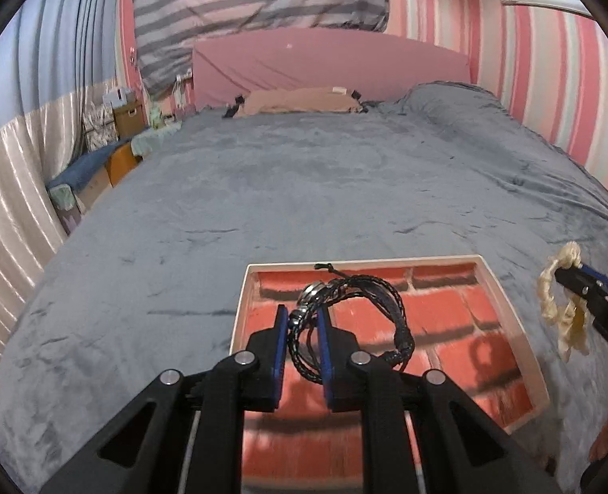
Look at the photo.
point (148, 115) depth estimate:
144.4 cm
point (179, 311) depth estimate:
27.4 cm
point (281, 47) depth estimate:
118.8 cm
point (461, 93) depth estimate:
105.8 cm
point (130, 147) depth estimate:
127.5 cm
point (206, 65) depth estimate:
121.4 cm
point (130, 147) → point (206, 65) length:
75.9 cm
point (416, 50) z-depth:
116.1 cm
